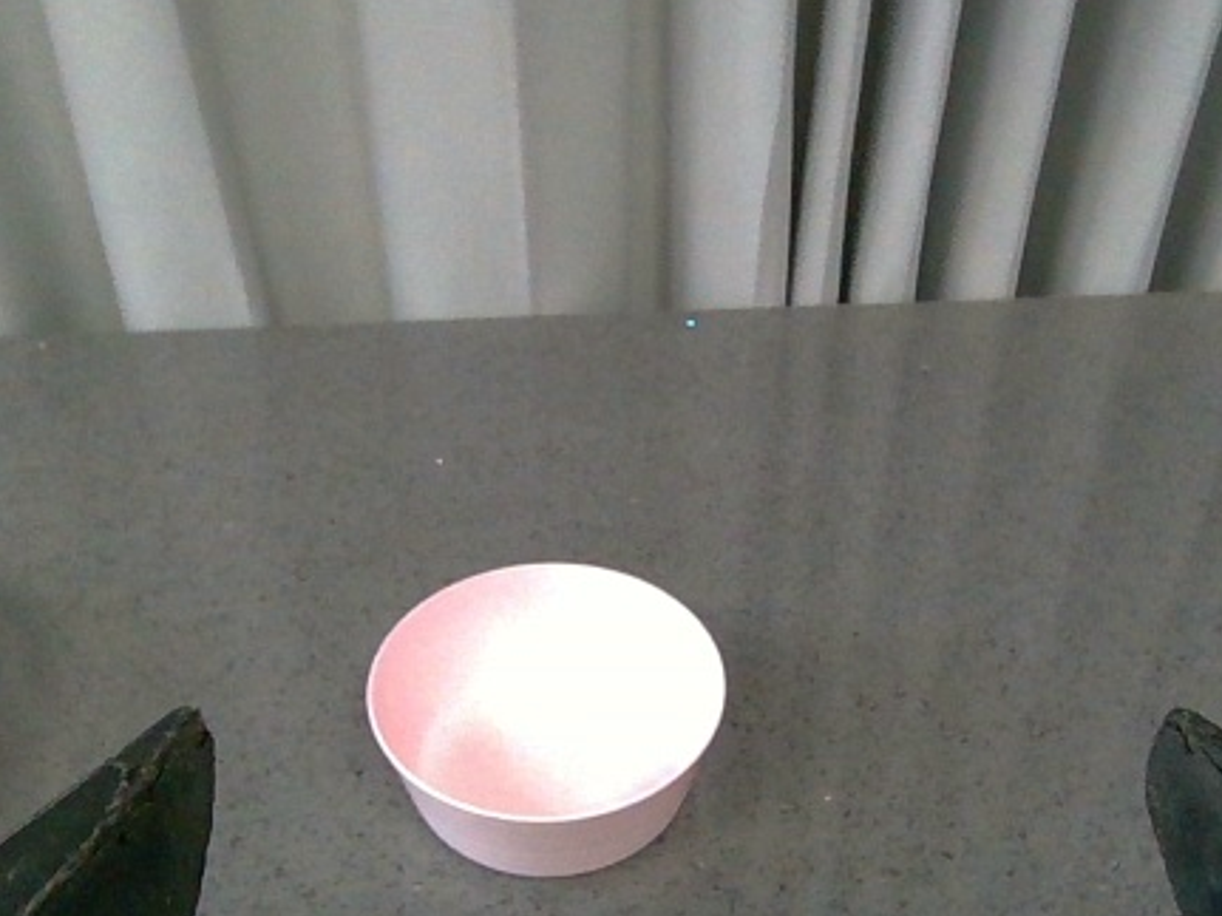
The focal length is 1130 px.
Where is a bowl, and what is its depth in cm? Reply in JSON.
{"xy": [545, 718], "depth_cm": 42.7}
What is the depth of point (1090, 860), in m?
0.370
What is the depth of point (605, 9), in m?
0.625
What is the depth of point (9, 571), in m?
0.508
